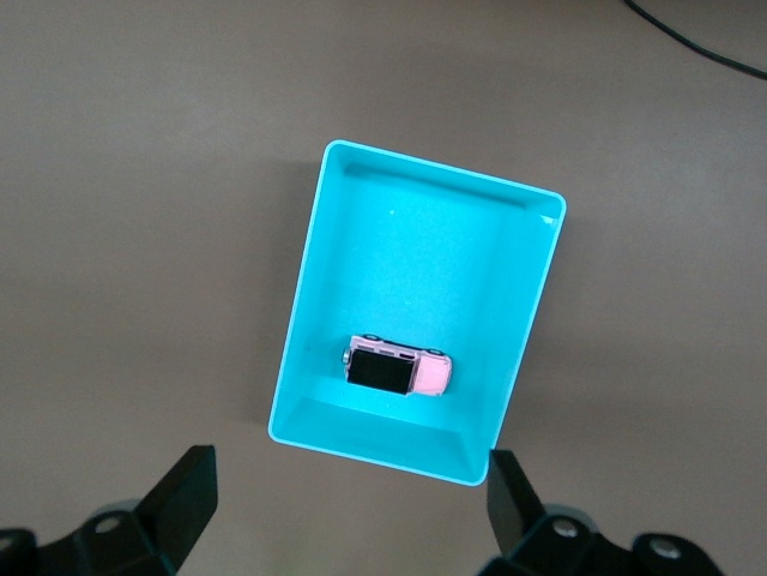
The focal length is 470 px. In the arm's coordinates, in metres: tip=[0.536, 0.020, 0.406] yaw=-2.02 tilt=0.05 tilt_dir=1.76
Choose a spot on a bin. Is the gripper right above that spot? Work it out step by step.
Bin: pixel (308, 280)
Going straight down, the gripper lands at: (386, 291)
Gap right in the picture ≈ -0.082 m
Gap up in the picture ≈ 0.022 m
Picture right, in the arm's axes = (cos(yaw), sin(yaw)) = (cos(-2.02), sin(-2.02)) = (-0.434, -0.901)
Picture up, in the arm's axes = (-sin(yaw), cos(yaw)) = (0.901, -0.434)
Move = gap right × picture right + gap up × picture up = -0.082 × (-0.434, -0.901) + 0.022 × (0.901, -0.434) = (0.055, 0.064) m
Goal = tip + move = (0.536, 0.020) + (0.055, 0.064) = (0.591, 0.084) m
Length of the move = √(0.055² + 0.064²) = 0.084 m
Lined up (within 0.02 m)? 0.084 ≥ 0.02, so no
